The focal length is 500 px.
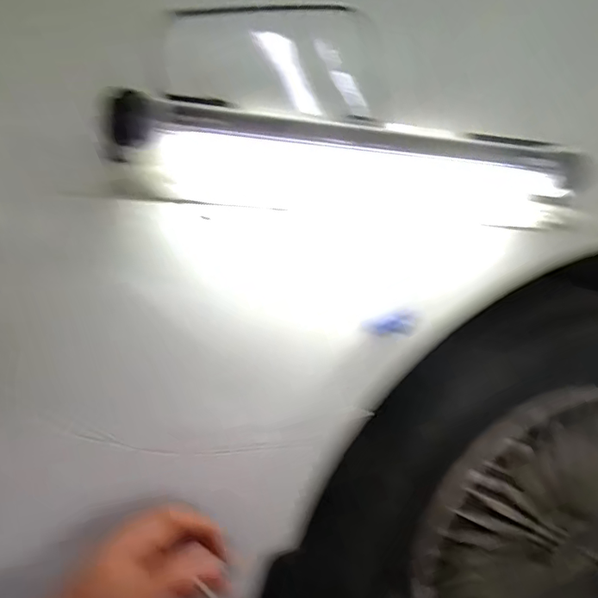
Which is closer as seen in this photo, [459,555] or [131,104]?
[131,104]

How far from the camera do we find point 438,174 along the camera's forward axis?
1.354 feet

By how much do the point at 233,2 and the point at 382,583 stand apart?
59.7 cm

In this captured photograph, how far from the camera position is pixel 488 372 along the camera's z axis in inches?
22.26

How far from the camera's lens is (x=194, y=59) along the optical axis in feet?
1.468

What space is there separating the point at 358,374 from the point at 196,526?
193mm

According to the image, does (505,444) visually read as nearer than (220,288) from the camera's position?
No

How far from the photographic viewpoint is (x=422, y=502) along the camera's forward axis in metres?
0.590

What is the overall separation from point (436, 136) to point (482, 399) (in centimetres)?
31.3

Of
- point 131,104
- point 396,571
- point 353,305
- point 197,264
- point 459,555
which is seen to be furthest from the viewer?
point 459,555

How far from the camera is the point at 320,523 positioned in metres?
0.584

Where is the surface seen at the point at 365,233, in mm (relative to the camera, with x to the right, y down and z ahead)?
(58, -58, 439)

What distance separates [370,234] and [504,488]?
414 mm

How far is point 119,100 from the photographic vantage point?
34.5 centimetres

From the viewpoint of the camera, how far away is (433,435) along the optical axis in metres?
0.584

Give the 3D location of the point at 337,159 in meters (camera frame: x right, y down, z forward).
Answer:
(0.030, -0.109, 0.393)

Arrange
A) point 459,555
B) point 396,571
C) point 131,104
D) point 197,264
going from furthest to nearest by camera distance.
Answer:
point 459,555
point 396,571
point 197,264
point 131,104

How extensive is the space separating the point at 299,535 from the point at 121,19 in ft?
1.628

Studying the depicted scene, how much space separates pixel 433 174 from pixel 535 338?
265 mm

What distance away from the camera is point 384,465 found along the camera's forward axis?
1.893ft

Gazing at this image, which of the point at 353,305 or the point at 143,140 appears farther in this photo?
the point at 353,305

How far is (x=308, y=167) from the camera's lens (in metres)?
0.391

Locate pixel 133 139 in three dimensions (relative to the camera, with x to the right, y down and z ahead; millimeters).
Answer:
(-117, -112, 354)
